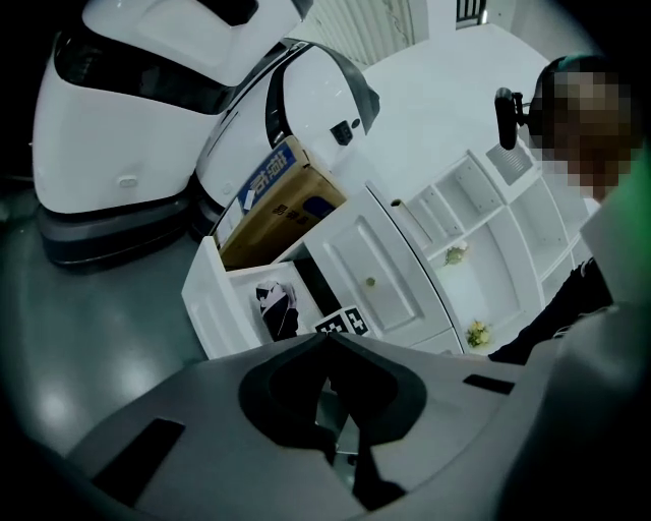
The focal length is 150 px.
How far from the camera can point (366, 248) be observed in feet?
1.196

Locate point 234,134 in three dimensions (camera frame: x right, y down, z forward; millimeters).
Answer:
(-370, -500, 465)

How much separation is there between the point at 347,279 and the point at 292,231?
0.315 meters

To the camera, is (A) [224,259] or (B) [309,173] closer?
(B) [309,173]

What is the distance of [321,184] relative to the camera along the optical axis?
428mm

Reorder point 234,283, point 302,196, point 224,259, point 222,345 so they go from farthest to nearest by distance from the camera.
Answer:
1. point 224,259
2. point 302,196
3. point 234,283
4. point 222,345

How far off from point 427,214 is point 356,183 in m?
0.507

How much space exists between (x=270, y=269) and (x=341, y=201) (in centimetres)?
33.6

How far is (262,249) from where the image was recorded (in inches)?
24.37

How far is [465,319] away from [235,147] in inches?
60.41

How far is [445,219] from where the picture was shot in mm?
654

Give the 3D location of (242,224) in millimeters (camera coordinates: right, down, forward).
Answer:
(-277, -114, 466)

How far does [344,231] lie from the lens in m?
0.385

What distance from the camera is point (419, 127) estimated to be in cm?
75.3

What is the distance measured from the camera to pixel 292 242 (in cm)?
65.4

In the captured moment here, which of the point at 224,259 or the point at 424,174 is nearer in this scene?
the point at 224,259

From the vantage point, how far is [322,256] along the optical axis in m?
0.413

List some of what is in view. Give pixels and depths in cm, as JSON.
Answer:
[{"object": "umbrella", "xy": [277, 311], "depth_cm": 32.2}, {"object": "drawer", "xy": [220, 304], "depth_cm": 19.2}]
